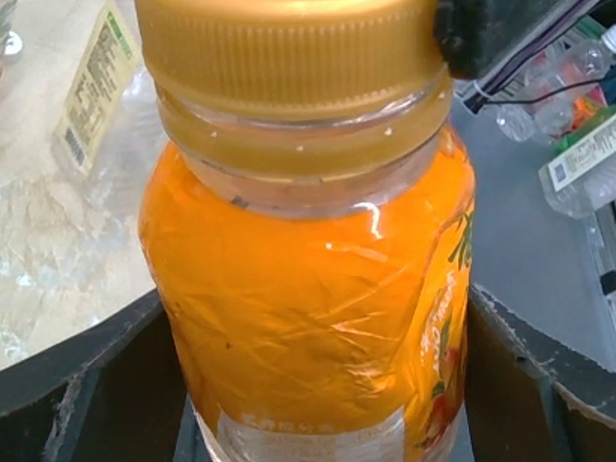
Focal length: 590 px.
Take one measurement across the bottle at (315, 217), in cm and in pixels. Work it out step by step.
True span ≈ 5.2 cm
Opposite edges: (140, 222), (472, 214)
Span in pixels = √((472 - 140)² + (222 - 214)²) = 332 px
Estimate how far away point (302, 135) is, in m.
0.066
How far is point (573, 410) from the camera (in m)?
0.072
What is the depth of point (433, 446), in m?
0.109
